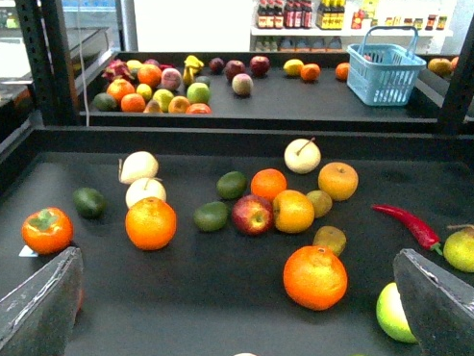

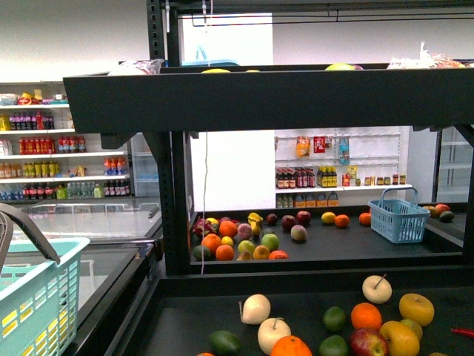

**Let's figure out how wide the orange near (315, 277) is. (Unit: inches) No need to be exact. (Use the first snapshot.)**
The true width of the orange near (315, 277) is 4 inches.

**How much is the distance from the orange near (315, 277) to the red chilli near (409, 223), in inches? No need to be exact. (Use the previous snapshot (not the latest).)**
The orange near (315, 277) and the red chilli near (409, 223) sit about 12 inches from each other.

